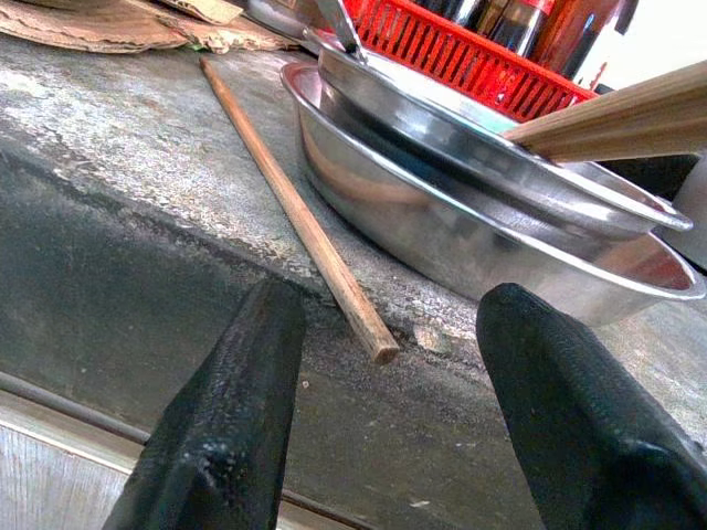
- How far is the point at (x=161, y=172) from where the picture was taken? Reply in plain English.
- Estimated at 12.1 cm.
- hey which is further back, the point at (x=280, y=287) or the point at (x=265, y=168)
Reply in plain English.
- I think the point at (x=265, y=168).
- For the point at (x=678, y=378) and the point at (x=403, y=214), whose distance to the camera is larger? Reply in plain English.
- Farther: the point at (x=678, y=378)
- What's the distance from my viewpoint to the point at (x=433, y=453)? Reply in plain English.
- About 12.6 cm from the camera.
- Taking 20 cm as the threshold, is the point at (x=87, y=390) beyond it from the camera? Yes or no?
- no
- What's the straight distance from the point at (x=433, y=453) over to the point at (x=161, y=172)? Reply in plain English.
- It comes to 10.8 cm.
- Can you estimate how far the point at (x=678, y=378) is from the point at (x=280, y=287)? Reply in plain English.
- Looks like 14.7 cm.
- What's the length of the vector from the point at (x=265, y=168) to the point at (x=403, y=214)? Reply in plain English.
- ~5.2 cm
